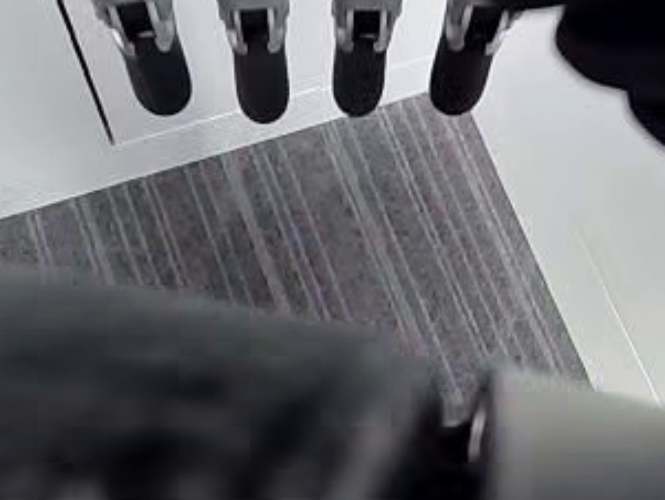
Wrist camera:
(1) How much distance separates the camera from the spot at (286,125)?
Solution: 70 centimetres
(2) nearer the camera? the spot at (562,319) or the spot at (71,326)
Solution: the spot at (71,326)
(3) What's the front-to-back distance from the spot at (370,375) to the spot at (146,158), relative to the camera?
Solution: 59 centimetres
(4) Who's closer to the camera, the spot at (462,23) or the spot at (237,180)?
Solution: the spot at (462,23)
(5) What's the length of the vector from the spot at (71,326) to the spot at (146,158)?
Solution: 62 centimetres
